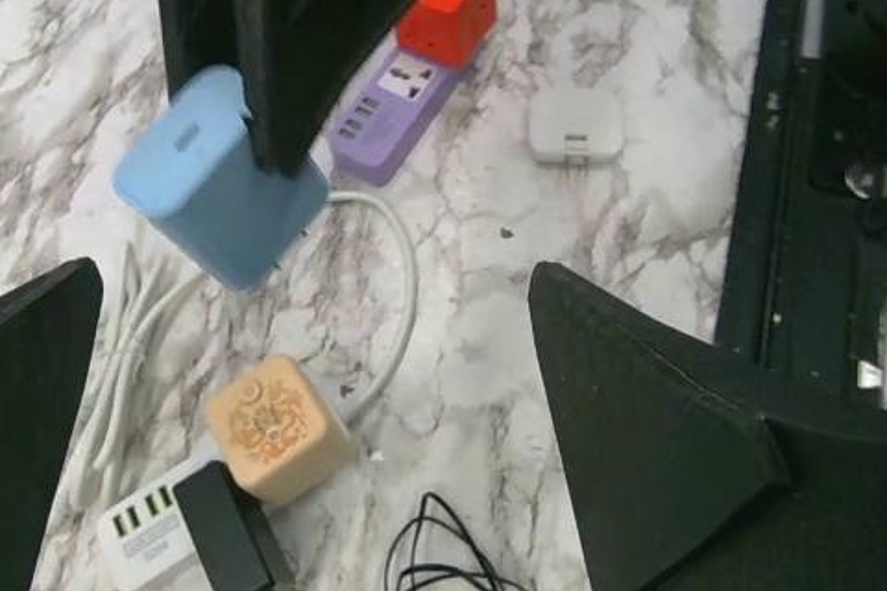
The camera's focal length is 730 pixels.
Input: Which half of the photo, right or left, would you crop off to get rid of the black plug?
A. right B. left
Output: B.
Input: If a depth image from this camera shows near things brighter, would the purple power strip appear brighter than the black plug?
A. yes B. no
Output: B.
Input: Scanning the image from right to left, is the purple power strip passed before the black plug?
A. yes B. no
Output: A.
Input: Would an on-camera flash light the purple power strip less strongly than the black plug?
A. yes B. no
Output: A.
